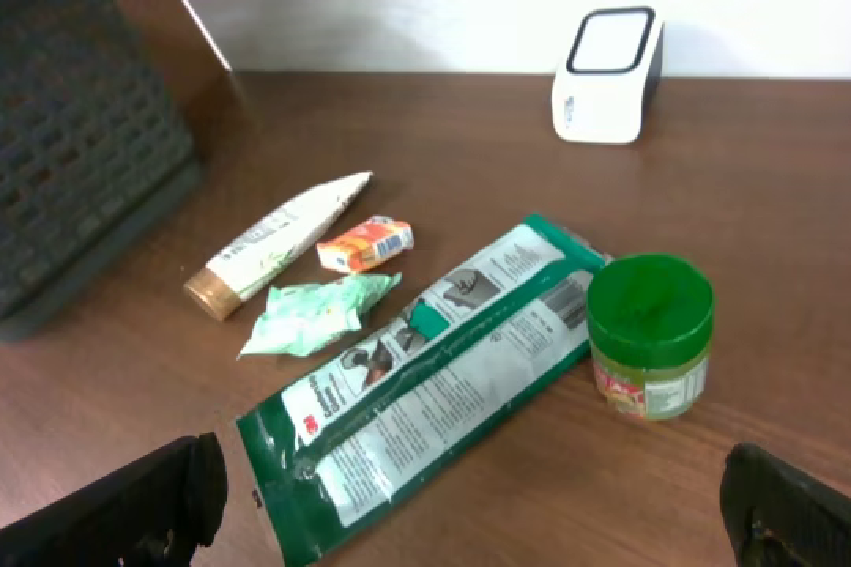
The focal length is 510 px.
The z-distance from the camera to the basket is 22 in.
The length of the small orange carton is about 3 in.
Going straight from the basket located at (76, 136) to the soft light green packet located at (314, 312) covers 15 in.
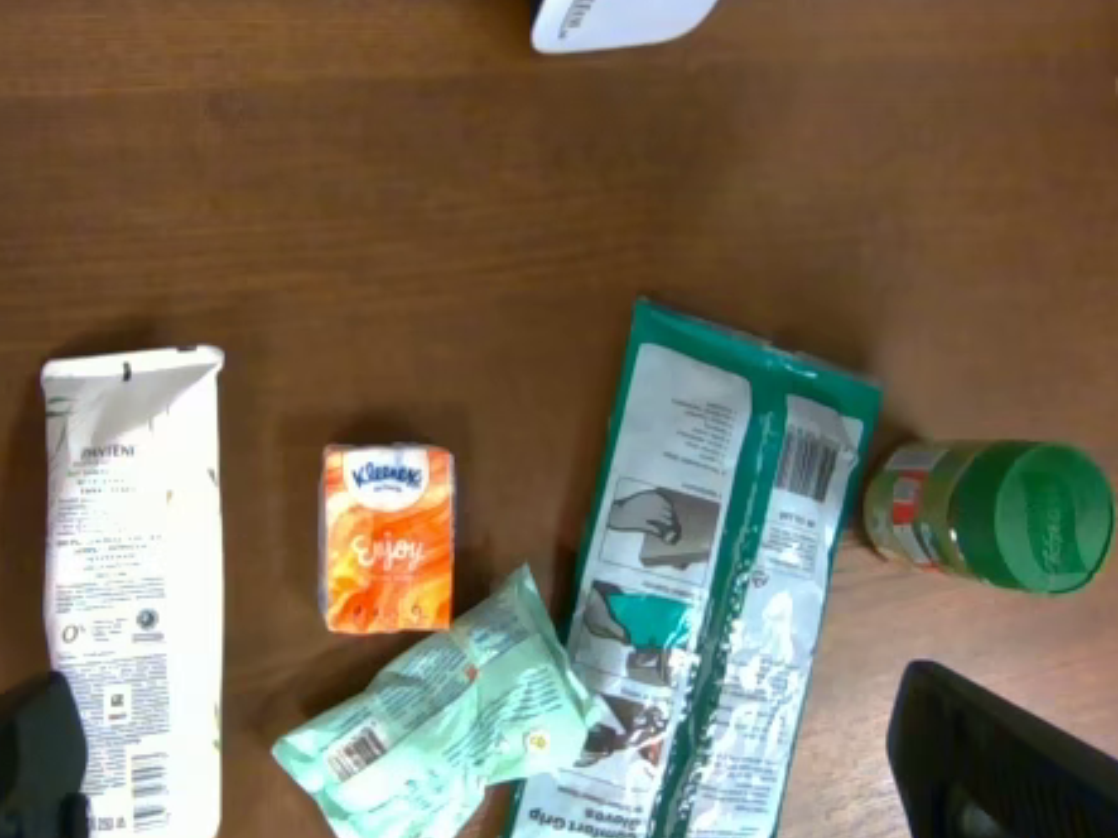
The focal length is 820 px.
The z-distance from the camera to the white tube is 12 in.
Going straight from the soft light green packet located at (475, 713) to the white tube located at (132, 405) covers 7 in.
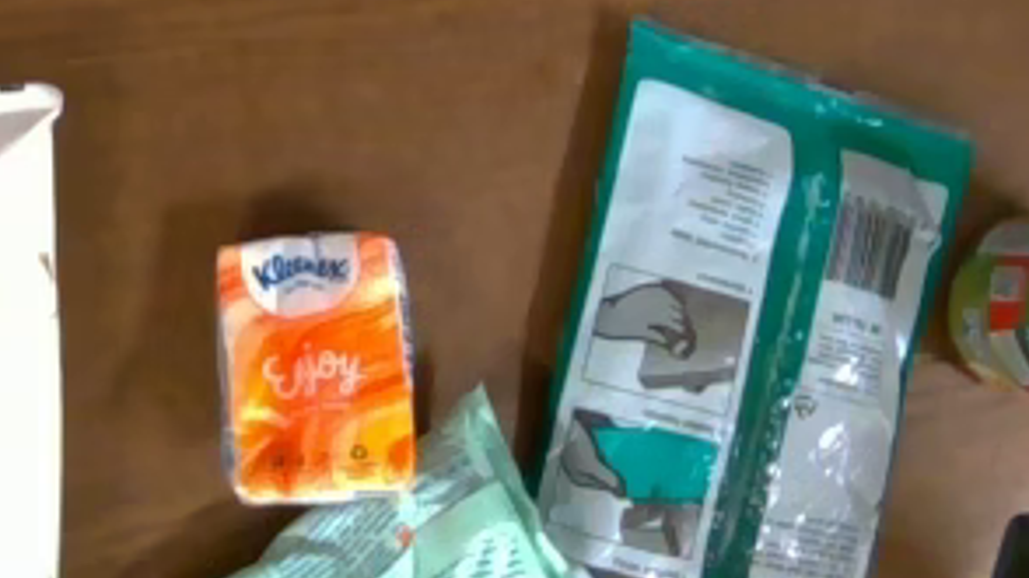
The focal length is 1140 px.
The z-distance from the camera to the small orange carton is 13 in.
